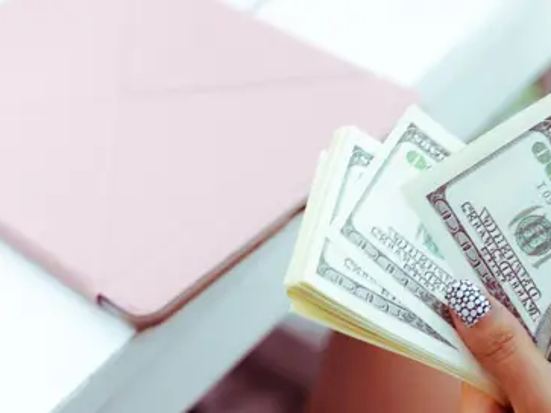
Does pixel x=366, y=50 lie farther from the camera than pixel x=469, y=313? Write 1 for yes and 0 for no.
1
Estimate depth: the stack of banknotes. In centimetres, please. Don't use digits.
fifty-eight centimetres
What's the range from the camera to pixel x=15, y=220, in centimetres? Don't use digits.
fifty-eight centimetres
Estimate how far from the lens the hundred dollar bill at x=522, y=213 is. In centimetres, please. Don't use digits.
fifty-eight centimetres
